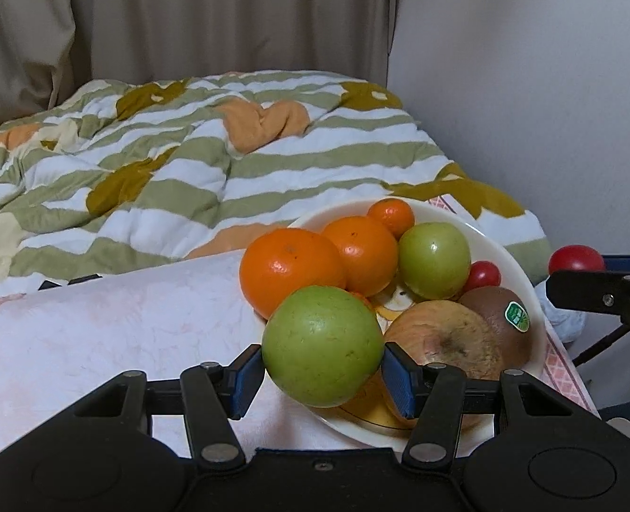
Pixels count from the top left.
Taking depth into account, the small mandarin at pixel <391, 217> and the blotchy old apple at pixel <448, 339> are 120mm apart.
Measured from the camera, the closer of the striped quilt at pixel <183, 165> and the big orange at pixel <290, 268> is the big orange.
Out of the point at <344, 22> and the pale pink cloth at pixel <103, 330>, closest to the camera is the pale pink cloth at pixel <103, 330>.
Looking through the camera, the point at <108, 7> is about 802mm away.
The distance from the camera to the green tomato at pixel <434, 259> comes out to 229mm.
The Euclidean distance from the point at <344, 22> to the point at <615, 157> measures 1055mm.
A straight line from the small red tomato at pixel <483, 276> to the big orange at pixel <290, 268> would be 148mm long.
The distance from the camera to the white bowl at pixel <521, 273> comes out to 240mm.
